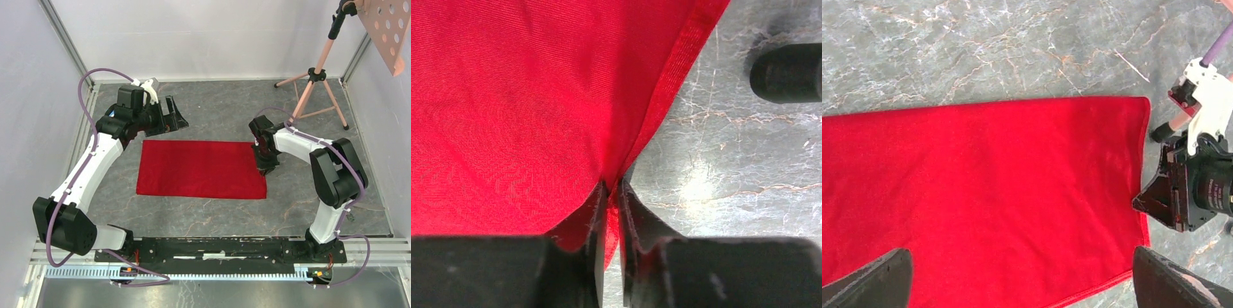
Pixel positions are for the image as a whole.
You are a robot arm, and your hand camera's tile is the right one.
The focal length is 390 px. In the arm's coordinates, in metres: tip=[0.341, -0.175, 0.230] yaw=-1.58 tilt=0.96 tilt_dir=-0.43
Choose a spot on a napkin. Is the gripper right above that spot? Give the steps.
Napkin: at (910, 197)
Spot straight below the gripper: (896, 220)
Offset right in the image ≈ 0.012 m
Offset up in the image ≈ 0.020 m
Image right, in the arm's axes = (cos(yaw), sin(yaw)) = (cos(-1.58), sin(-1.58)) = (-0.009, -1.000)
Image up, in the arm's axes = (-sin(yaw), cos(yaw)) = (1.000, -0.009)
Move = offset right * image right + offset up * image up = 0.012 * (-0.009, -1.000) + 0.020 * (1.000, -0.009) = (0.020, -0.012) m
New position = tip + move = (0.341, -0.175) + (0.020, -0.012) = (0.361, -0.187) m
Distance to move = sqrt(0.020^2 + (-0.012)^2) = 0.023 m
Lined up (within 0.02 m)? 0.023 >= 0.02, so no
